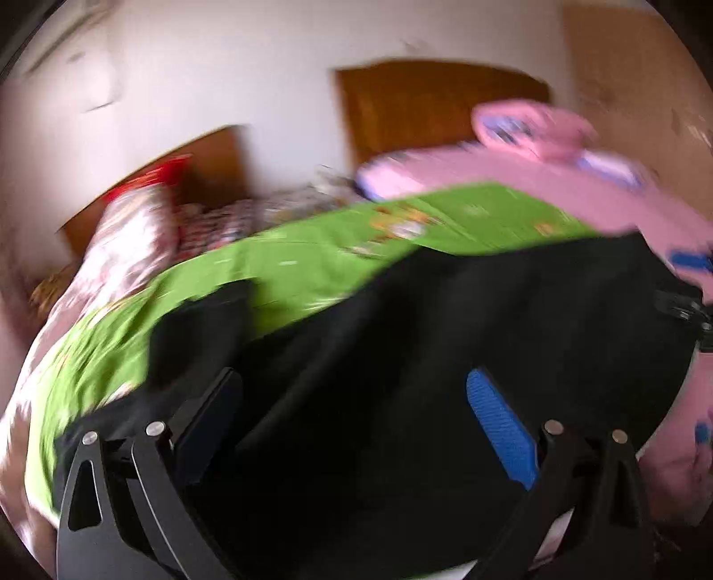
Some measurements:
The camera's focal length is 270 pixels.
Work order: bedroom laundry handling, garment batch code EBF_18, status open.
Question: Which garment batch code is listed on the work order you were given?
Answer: EBF_18

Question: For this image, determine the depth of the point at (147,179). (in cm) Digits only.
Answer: 104.3

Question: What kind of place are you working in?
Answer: I'm in a bedroom with beds that have wooden headboards.

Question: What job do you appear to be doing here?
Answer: It looks like I'm handling a piece of black clothing on a bed, perhaps to fold it or lay it flat.

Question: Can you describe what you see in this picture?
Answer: A black garment is spread over a bright green sheet on a bed, with pink bedding to the right, wooden headboards behind, and dark gripper parts in the foreground.

